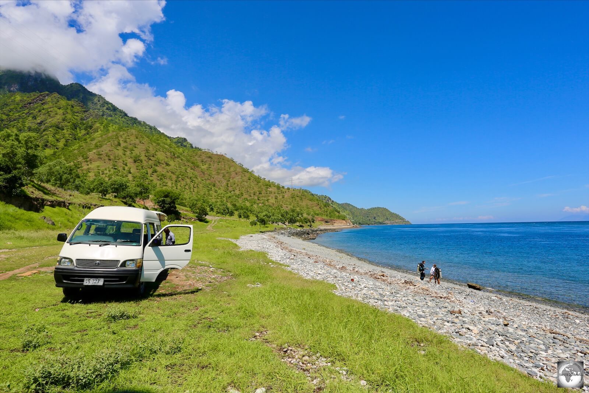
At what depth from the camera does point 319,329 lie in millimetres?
8000

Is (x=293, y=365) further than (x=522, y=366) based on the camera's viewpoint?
No

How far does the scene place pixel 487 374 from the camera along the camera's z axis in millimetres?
6320

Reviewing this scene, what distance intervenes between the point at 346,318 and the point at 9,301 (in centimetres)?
1173

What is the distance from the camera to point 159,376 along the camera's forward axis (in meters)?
5.15

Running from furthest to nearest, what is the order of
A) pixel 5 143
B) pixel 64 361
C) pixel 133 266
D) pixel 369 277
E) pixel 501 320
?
pixel 5 143 → pixel 369 277 → pixel 501 320 → pixel 133 266 → pixel 64 361

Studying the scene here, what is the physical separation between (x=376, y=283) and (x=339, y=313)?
1089 centimetres

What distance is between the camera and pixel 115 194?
79000mm

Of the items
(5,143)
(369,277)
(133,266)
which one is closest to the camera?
(133,266)

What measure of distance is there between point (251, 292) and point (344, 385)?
743cm

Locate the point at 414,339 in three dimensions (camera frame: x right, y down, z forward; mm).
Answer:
(3949, 4693, 8375)

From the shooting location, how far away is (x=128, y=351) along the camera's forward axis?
577 centimetres

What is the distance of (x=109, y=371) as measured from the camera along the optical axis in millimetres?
5051

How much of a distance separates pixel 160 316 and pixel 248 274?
809 centimetres

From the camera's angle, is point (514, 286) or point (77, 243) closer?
point (77, 243)

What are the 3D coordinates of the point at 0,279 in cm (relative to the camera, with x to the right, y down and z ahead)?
(-1346, 380, 1166)

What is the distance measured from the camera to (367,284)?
1811cm

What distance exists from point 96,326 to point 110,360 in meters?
2.94

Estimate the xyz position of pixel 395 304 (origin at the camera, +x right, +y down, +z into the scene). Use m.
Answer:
(5.22, 5.57, 13.22)

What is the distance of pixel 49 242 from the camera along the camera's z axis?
25188 millimetres

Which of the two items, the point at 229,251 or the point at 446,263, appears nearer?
the point at 229,251

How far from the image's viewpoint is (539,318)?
15.0m

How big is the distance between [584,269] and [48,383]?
170 ft
